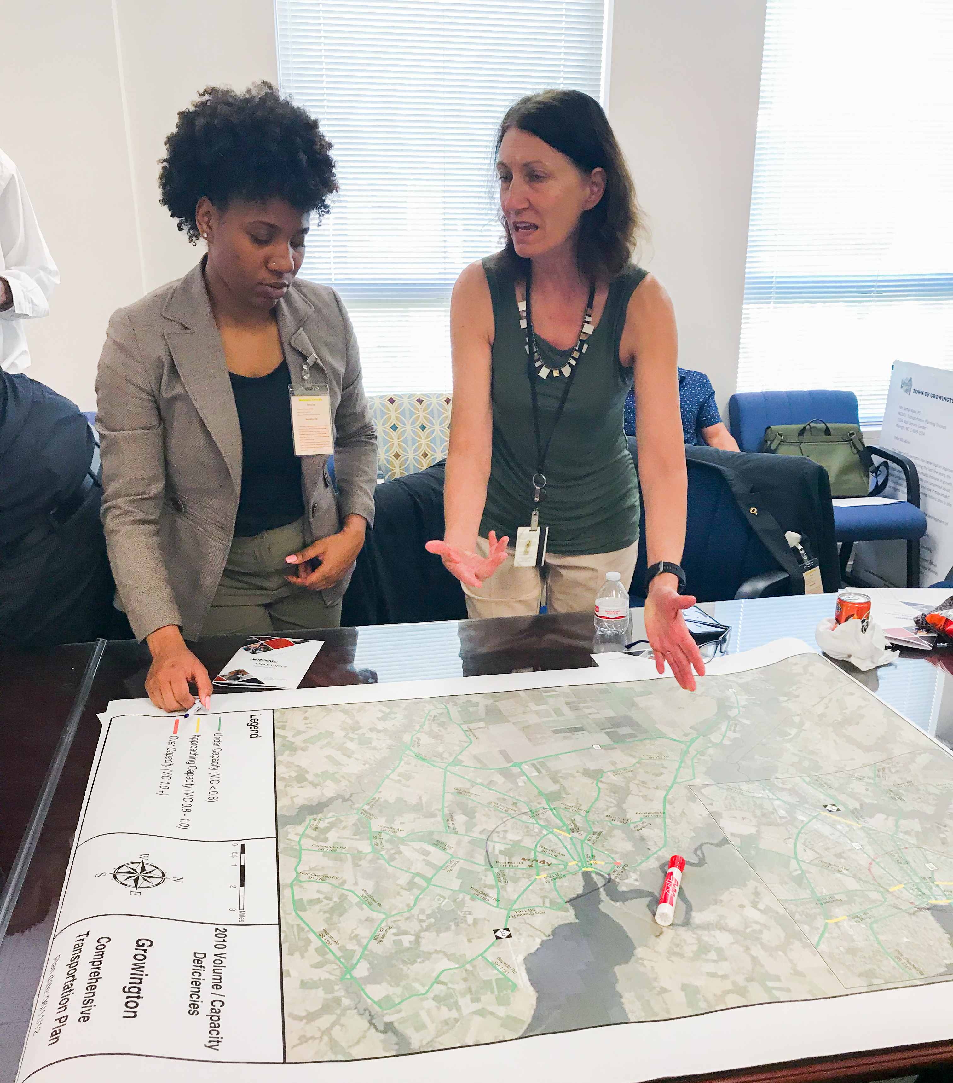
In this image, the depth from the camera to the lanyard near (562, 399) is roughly 7.0 feet.
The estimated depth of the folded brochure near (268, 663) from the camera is 6.1 feet.
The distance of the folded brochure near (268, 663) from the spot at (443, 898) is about 1.8 feet.
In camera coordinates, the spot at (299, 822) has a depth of 5.0 feet.
